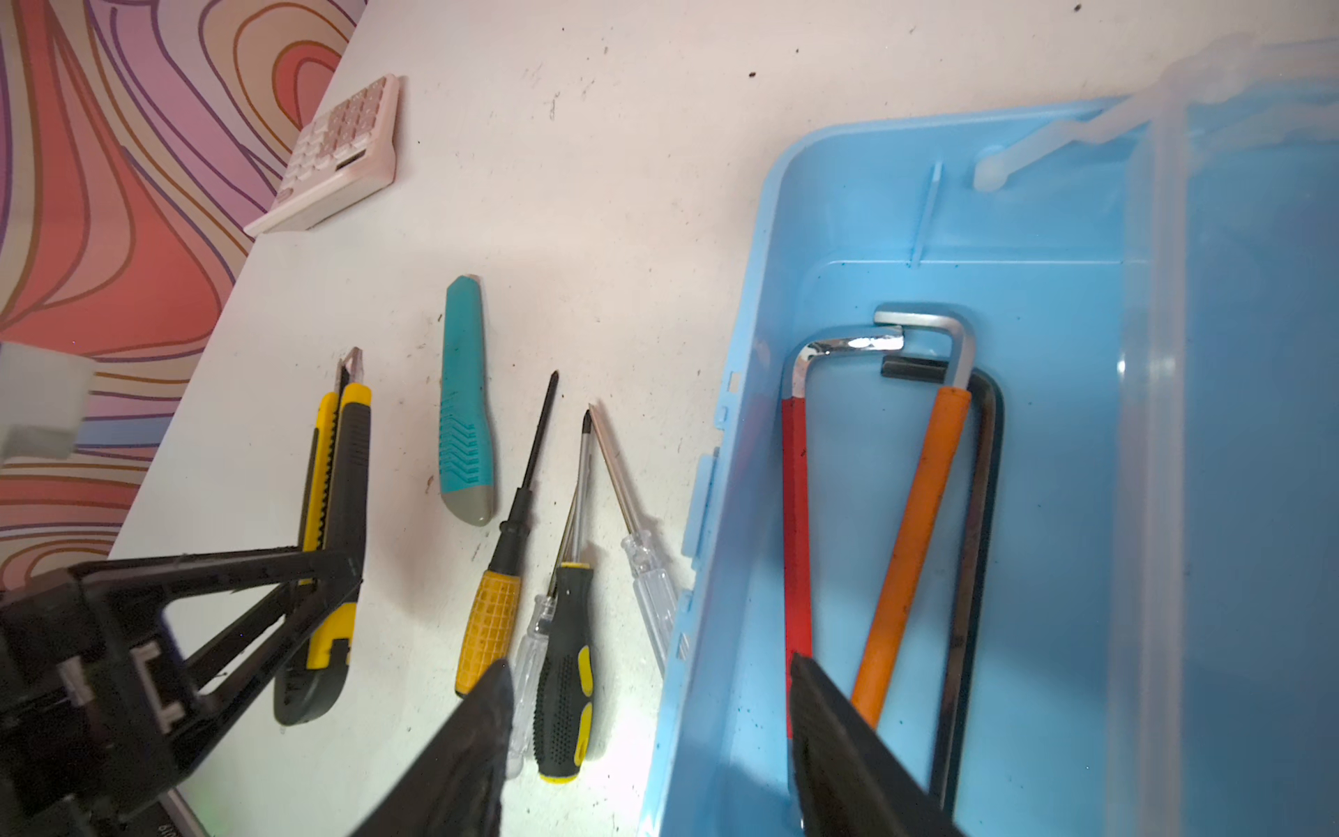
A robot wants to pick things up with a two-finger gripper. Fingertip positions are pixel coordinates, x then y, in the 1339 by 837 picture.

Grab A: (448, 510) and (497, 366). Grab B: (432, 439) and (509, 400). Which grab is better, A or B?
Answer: B

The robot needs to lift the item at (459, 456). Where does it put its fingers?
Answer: [[434, 417], [505, 382]]

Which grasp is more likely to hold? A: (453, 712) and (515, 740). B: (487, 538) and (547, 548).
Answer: B

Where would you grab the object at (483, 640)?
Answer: [[491, 532], [544, 546]]

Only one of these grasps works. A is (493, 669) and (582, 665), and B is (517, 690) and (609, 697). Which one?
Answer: B

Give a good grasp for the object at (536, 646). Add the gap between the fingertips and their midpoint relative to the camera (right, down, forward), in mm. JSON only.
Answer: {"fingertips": [[543, 569], [576, 788]], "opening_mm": 90, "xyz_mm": [-41, 113, 224]}

